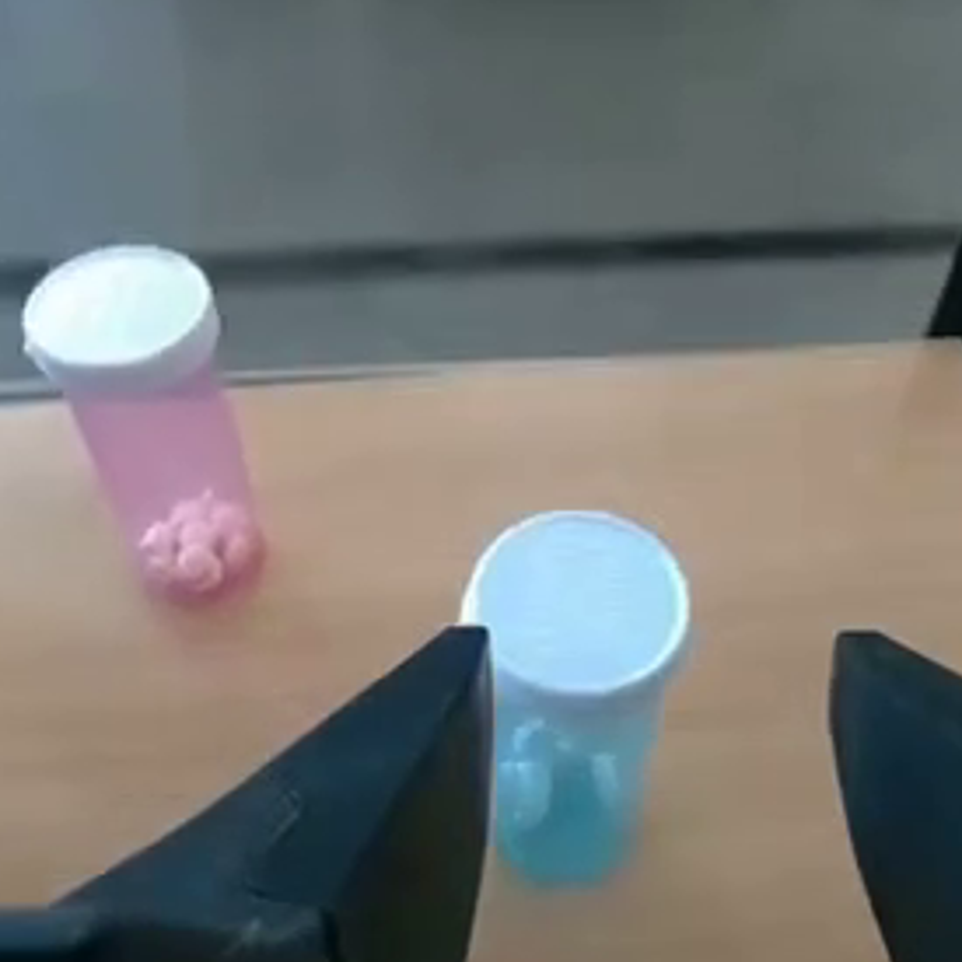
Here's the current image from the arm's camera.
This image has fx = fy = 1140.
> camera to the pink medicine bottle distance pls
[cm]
16.2
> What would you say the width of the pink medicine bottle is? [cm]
2.4
